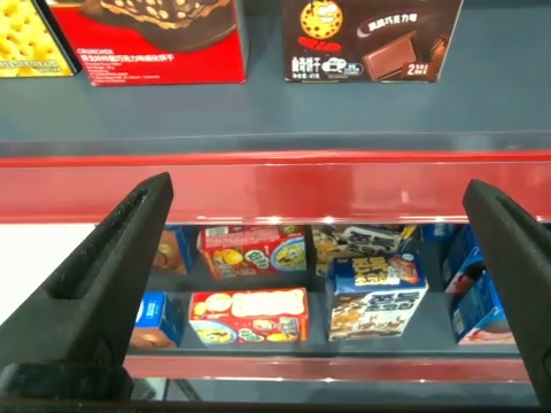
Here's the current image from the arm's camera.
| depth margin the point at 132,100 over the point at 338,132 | 3 cm |
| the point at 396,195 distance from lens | 20 cm |
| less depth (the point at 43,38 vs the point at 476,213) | the point at 476,213 |
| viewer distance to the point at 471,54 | 24 cm |
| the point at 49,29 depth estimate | 22 cm |
